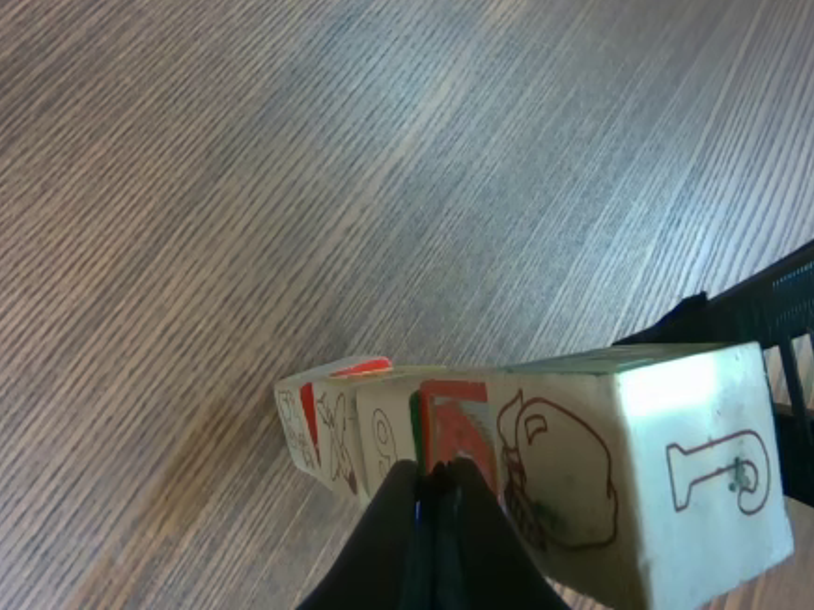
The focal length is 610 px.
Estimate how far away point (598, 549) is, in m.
0.08
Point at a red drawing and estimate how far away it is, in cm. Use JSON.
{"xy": [559, 491], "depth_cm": 8.5}
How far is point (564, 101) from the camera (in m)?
0.28
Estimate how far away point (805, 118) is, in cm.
37.6
